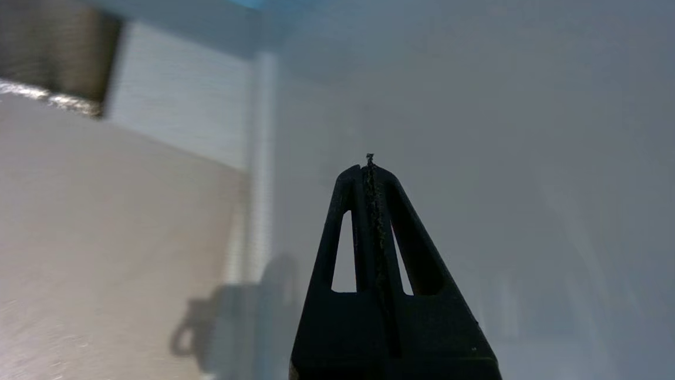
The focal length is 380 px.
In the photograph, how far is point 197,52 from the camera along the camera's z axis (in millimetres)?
501

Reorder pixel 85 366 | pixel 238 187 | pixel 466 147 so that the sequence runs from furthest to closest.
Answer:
1. pixel 238 187
2. pixel 85 366
3. pixel 466 147

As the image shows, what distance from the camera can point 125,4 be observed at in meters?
0.474

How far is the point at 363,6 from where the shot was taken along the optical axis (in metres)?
0.331

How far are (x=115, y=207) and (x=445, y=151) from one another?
33.0 centimetres

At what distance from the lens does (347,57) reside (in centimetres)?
33.7

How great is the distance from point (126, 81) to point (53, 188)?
150mm

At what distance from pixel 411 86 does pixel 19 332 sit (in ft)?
1.211

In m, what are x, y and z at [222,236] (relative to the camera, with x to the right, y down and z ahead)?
(-0.130, 0.053, 0.427)

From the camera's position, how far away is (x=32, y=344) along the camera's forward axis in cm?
31.0

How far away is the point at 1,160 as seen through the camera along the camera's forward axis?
0.342 m

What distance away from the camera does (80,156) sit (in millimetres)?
378

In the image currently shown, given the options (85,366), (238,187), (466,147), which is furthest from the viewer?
(238,187)

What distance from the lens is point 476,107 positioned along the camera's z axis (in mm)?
207

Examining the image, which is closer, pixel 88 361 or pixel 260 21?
pixel 88 361

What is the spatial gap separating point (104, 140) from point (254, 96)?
0.606 ft

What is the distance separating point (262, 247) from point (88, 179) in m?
0.186

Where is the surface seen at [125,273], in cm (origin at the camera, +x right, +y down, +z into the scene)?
(-20.6, 8.1, 36.4)

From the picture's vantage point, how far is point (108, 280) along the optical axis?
0.355 meters

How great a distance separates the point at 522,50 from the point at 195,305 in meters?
0.362

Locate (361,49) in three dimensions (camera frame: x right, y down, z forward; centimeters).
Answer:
(2.0, -11.8, 32.0)

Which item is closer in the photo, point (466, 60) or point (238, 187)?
point (466, 60)

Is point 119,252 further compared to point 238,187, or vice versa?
point 238,187
